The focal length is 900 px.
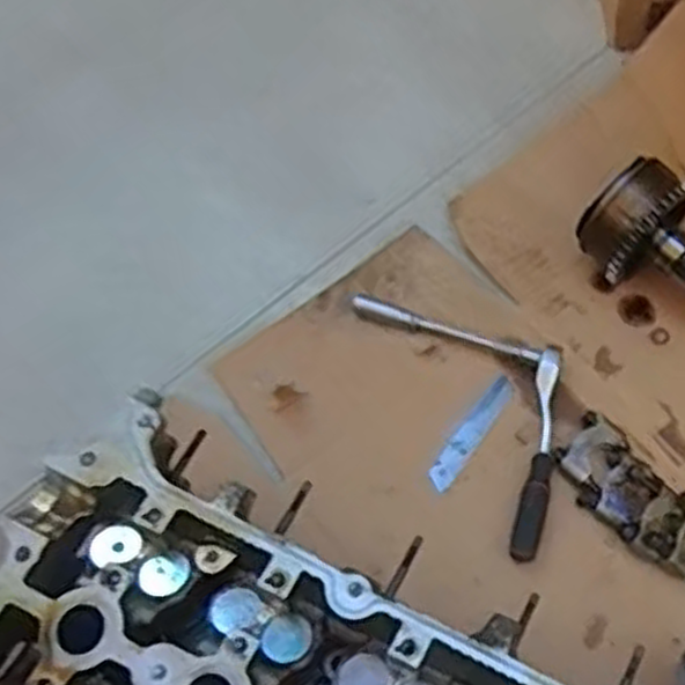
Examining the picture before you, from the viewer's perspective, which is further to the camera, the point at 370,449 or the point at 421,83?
the point at 421,83

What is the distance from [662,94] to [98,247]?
1.484ft

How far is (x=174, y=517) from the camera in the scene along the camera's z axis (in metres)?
0.487

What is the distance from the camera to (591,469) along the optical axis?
58.0 cm

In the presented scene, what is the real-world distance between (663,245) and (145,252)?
1.303 feet

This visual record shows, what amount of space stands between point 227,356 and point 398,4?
1.255ft

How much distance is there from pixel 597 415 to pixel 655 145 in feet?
0.754

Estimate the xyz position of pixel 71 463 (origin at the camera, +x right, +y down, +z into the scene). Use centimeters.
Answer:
(-14.1, 6.6, 50.8)

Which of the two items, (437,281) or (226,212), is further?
(226,212)

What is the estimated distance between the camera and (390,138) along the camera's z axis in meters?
0.798

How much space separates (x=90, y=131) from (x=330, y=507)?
0.364 metres

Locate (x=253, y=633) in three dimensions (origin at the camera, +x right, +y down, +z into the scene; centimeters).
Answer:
(-4.4, 14.9, 46.5)

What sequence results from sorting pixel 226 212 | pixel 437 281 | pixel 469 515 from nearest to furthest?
pixel 469 515 → pixel 437 281 → pixel 226 212

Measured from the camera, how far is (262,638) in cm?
46.3

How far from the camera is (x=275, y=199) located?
76.6cm

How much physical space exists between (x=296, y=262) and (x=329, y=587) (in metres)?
0.335

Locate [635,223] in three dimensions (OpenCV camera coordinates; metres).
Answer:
(0.199, -0.081, 0.593)

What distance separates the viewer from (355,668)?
17.81 inches

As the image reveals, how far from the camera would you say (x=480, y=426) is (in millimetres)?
620

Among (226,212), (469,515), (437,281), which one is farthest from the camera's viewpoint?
(226,212)

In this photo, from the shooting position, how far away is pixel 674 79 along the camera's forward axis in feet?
2.209

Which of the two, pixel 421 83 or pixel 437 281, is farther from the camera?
pixel 421 83

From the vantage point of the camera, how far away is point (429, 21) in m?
0.835
